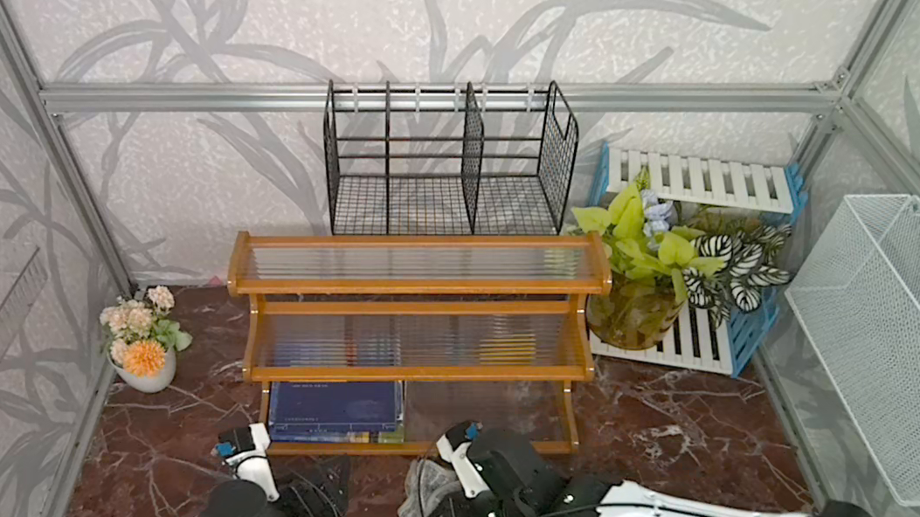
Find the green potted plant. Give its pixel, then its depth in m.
(648, 265), 0.925 m
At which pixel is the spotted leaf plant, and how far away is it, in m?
(750, 268), 0.900 m
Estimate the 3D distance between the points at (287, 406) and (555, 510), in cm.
50.7
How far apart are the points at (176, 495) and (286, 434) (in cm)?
18.5
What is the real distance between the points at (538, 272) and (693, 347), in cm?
32.0
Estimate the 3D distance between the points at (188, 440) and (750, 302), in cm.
85.6
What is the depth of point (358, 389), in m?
1.02
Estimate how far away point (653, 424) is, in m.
1.04
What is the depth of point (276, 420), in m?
0.99
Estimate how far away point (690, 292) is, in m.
0.87
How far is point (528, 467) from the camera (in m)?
0.67
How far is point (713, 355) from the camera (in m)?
1.11
